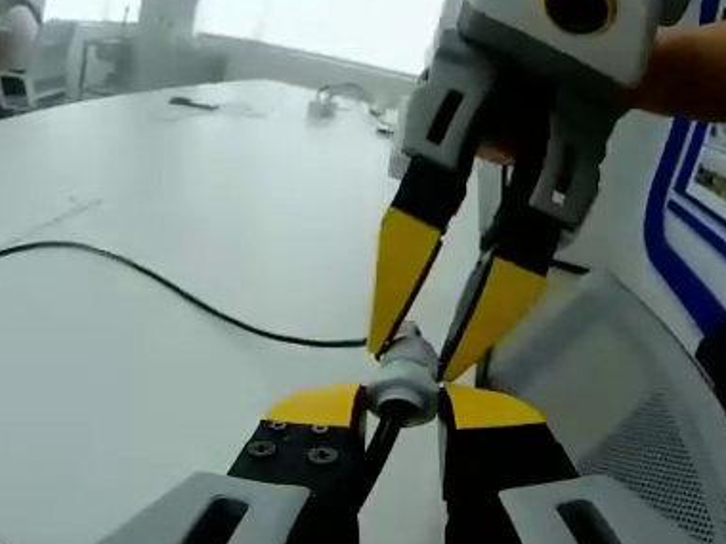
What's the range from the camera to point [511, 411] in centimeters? 9.3cm from the camera.
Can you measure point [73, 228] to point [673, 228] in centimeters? The distance is about 226.7cm.
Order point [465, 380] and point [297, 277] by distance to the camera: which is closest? I'd say point [465, 380].
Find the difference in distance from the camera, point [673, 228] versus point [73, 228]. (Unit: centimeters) Looks like 114.3cm.
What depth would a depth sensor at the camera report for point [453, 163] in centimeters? That's 13.9cm.
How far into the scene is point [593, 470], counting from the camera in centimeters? 24.8cm or so.
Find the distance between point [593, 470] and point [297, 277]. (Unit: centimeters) 38.6cm
